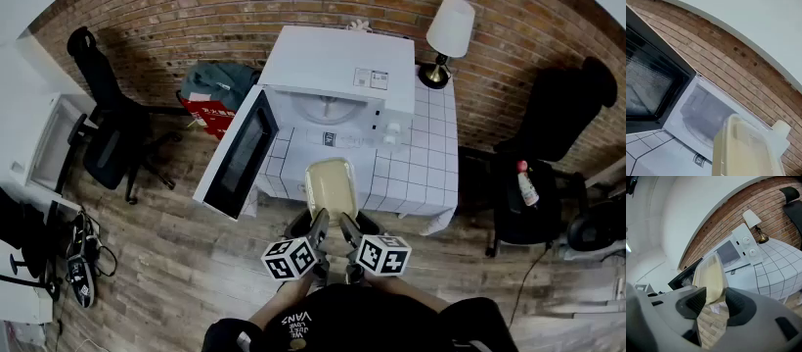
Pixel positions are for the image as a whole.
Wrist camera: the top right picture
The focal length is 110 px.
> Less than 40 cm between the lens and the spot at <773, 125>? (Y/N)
N
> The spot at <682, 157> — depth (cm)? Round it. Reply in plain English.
It's 32 cm away.
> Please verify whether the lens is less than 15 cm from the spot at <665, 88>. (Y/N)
N
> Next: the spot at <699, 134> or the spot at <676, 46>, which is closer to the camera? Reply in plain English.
That's the spot at <699, 134>.
